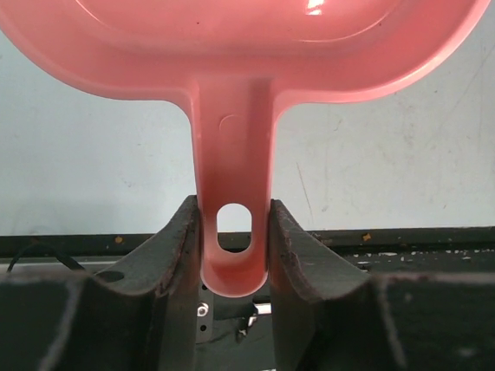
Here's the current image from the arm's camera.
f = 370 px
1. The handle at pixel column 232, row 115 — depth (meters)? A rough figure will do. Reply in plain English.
The handle at pixel column 232, row 115 has a depth from the camera of 0.12 meters.
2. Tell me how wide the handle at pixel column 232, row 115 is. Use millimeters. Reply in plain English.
The handle at pixel column 232, row 115 is approximately 25 millimeters in width.
